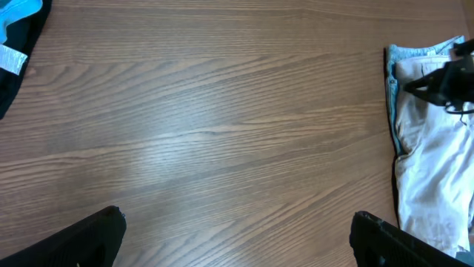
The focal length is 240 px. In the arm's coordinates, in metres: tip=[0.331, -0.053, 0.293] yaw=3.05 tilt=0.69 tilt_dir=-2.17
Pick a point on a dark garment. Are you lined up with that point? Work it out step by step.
Dark garment: at (24, 30)
Spot straight below the gripper: (162, 179)
Error right in the picture ~ -0.180 m
Error up in the picture ~ 0.184 m
Picture right, in the arm's axes = (cos(yaw), sin(yaw)) = (cos(3.05), sin(3.05)) = (-0.996, 0.091)
Picture up, in the arm's axes = (-sin(yaw), cos(yaw)) = (-0.091, -0.996)
Move = error right * picture right + error up * picture up = -0.180 * (-0.996, 0.091) + 0.184 * (-0.091, -0.996) = (0.163, -0.200) m
New position = tip + move = (0.331, -0.053) + (0.163, -0.200) = (0.494, -0.253) m
Length of the move = sqrt(0.163**2 + (-0.200)**2) = 0.258 m
Lined up (within 0.02 m)? 0.258 >= 0.02, so no
